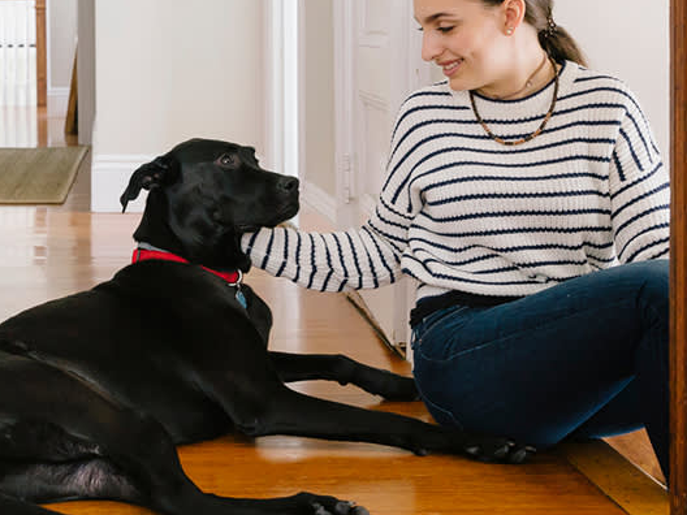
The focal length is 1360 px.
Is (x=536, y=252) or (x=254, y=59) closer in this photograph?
(x=536, y=252)

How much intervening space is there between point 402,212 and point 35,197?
375 cm

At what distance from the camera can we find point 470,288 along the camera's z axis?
2.13m

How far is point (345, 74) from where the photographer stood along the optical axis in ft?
11.6

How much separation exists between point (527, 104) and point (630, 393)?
47 cm

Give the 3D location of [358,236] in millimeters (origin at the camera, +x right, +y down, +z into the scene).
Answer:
(25, -36, 2286)

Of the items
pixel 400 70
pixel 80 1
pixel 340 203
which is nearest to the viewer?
pixel 400 70

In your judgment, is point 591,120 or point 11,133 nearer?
point 591,120

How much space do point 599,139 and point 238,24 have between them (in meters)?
3.70

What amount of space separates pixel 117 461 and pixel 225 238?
586 millimetres

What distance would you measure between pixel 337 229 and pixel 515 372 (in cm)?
173

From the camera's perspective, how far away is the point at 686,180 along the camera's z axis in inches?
64.4

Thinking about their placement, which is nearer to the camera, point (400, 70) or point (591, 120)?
point (591, 120)

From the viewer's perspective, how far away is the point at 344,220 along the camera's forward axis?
3549mm

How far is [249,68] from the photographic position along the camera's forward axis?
18.3 ft

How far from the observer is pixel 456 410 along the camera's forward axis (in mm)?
2127

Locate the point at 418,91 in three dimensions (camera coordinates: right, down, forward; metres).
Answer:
(0.12, -0.27, 2.24)

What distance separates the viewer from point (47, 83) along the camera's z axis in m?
12.3

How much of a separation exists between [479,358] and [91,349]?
57cm

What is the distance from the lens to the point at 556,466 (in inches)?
83.0

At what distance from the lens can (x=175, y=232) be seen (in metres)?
2.26

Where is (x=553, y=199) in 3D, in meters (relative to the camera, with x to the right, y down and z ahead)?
(0.32, -0.09, 2.06)

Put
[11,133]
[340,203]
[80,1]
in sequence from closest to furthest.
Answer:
[340,203]
[80,1]
[11,133]
